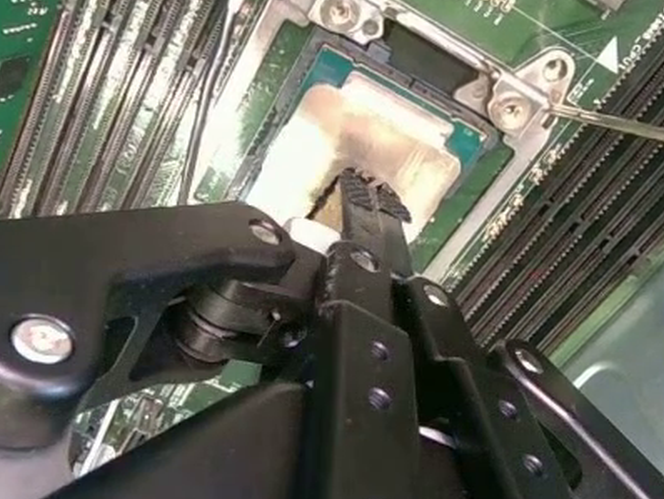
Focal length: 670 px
Guess how far the spot at pixel (531, 167) is from the lens.
The spot at pixel (531, 167) is at a depth of 16.9 cm.

Quick one: depth of the spot at pixel (442, 84)?
In this image, the depth of the spot at pixel (442, 84) is roughly 15.7 cm.

Measure how far the spot at pixel (426, 444) and the spot at pixel (259, 469) are from each other.
The distance separating the spot at pixel (426, 444) and the spot at pixel (259, 469) is roughly 2.9 cm.

What's the camera's distance to the spot at pixel (259, 469)?
In camera coordinates, the spot at pixel (259, 469) has a depth of 7.0 cm.

Looking at this photo, is the spot at pixel (426, 444) farther from the camera than the spot at pixel (514, 276)?
No.

